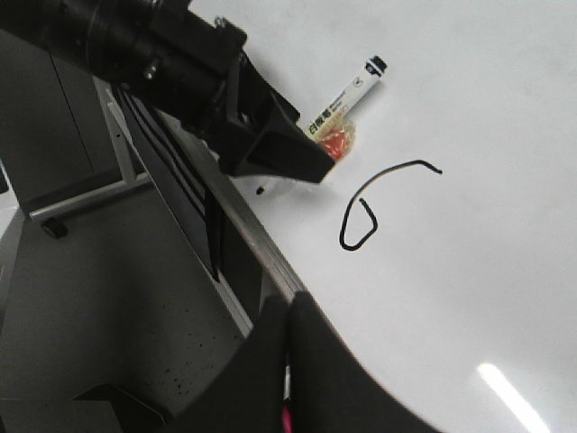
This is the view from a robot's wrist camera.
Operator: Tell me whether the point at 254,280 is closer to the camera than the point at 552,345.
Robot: no
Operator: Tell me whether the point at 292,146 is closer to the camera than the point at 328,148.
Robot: yes
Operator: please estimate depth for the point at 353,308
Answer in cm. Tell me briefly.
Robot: 31.7 cm, roughly.
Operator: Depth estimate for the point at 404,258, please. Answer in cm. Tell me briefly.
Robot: Maybe 30.5 cm.
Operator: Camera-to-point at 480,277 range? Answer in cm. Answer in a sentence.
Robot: It's roughly 27.8 cm from the lens.
